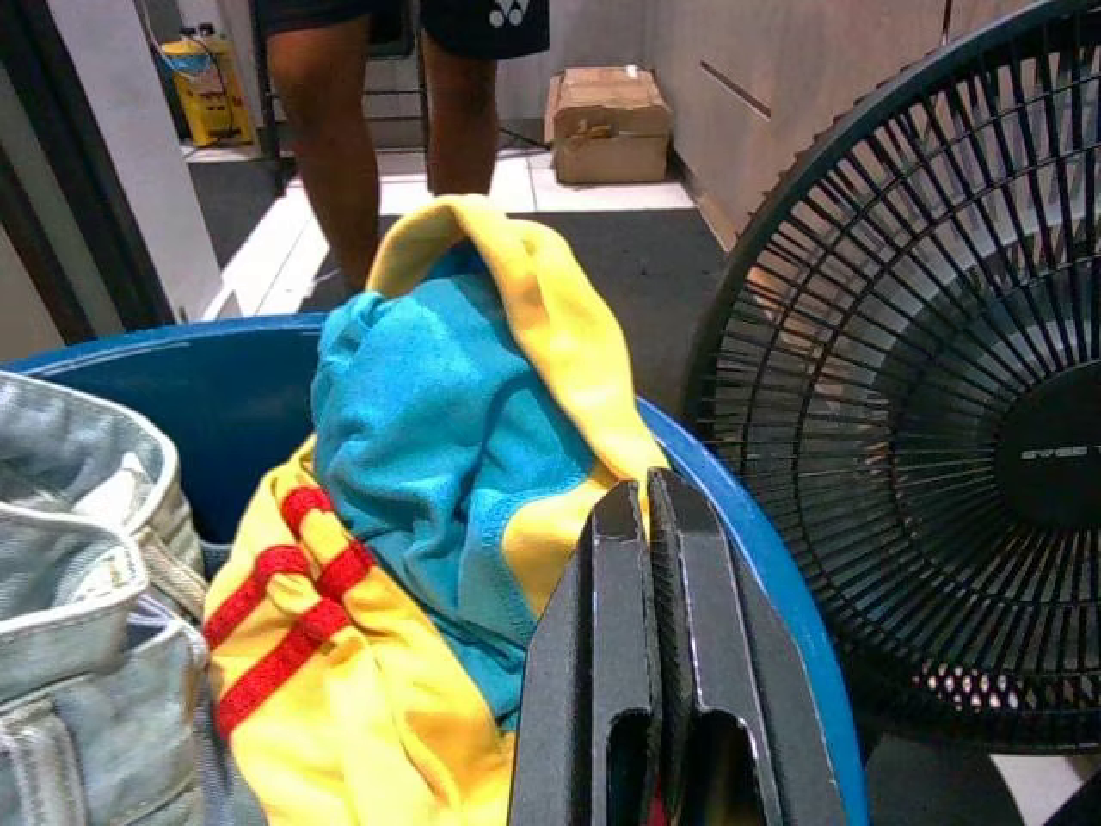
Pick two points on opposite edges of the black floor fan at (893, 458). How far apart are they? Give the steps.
Physical size: about 28.2 cm
Opposite edges: (893, 80), (893, 730)
Size in pixels = 730 - 80 = 650 px
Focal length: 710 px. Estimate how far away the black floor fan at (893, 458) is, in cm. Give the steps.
Depth = focal length * physical size / size in pixels = 710 * 28.2 / 650 = 30.8 cm
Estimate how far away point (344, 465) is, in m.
0.224
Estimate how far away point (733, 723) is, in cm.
6.8
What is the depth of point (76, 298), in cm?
87.4
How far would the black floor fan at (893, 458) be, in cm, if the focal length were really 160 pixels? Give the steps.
Depth = focal length * physical size / size in pixels = 160 * 28.2 / 650 = 6.9 cm
